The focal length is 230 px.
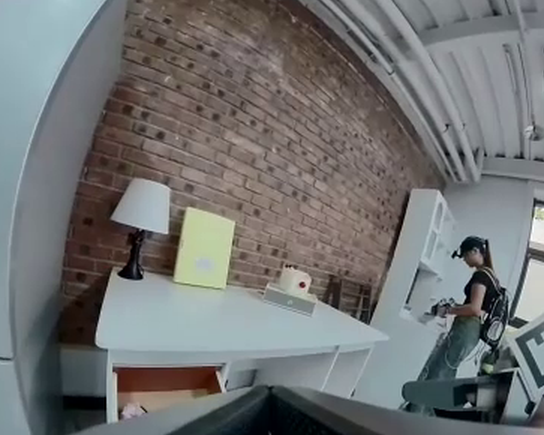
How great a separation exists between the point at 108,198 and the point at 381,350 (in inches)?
86.24

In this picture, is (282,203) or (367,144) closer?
(282,203)

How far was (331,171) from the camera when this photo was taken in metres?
1.501

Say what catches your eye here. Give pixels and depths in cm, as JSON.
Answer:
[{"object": "brick wall", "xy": [237, 122], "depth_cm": 111.6}]

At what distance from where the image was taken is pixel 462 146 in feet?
6.933

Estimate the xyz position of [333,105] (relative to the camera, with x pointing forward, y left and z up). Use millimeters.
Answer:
(1477, -397, 751)

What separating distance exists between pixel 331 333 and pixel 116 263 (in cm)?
95.7

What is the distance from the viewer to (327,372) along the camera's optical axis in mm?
795

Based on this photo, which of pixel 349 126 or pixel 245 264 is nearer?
pixel 245 264

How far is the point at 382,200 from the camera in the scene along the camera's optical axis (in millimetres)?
1882

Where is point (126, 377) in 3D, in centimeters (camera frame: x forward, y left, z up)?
(40.6, 37.1, -37.6)

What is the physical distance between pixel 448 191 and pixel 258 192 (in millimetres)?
3149

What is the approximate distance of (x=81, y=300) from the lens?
732mm

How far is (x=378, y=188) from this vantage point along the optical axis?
1.832 m

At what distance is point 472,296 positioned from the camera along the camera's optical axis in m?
1.198

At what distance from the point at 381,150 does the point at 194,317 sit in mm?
1883

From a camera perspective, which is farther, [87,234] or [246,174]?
[246,174]

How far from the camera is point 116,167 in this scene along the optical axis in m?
0.825
